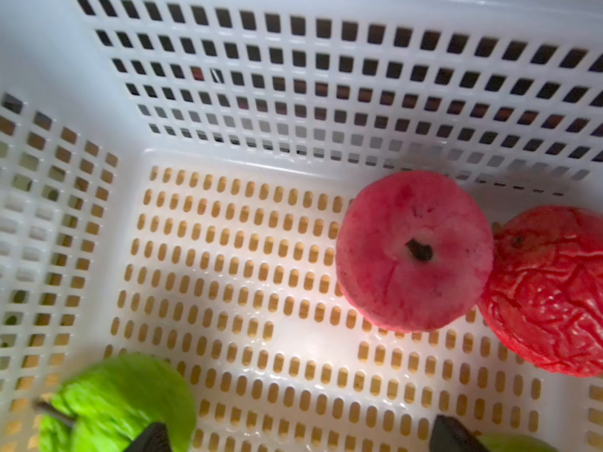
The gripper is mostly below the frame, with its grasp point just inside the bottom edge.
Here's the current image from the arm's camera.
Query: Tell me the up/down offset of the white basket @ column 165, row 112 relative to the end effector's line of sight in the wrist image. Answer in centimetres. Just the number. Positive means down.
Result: -6.9
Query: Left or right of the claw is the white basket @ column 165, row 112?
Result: left
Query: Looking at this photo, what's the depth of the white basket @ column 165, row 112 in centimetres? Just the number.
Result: 19.1
